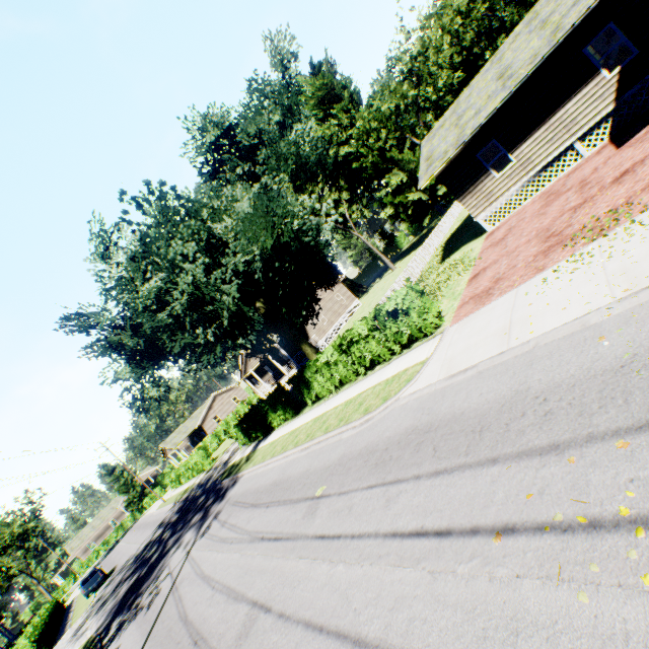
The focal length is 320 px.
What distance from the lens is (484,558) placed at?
13.5ft

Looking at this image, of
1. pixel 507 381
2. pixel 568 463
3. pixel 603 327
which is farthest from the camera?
pixel 507 381

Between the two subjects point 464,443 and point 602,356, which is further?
point 464,443

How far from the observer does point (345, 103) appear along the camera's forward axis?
39.0 meters

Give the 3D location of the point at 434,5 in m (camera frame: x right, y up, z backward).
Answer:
(23.61, 68.43, -69.62)

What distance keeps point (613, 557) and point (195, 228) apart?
14.8 metres

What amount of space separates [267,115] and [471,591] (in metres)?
63.7

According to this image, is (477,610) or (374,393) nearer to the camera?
(477,610)

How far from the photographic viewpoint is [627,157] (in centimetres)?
1078

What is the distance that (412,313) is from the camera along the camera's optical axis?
39.6ft

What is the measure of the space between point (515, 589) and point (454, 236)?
26.7 m

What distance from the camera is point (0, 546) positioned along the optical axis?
44.1 meters

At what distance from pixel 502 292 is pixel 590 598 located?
8.59 metres

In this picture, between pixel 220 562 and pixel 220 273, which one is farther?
pixel 220 273

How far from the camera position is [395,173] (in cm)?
3947

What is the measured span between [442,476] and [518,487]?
5.06 ft

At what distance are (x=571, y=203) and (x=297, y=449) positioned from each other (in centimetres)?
1426

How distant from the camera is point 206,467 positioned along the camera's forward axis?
36.1 metres

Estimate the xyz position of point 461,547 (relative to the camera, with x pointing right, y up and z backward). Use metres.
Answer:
(1.90, -3.07, -4.48)

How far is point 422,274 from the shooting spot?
80.7 ft

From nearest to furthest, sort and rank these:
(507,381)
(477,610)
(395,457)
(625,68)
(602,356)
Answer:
(477,610) → (602,356) → (507,381) → (395,457) → (625,68)

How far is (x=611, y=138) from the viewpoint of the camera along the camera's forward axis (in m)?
13.8

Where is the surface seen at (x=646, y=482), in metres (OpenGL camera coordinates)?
(3.38, -1.65, -3.40)
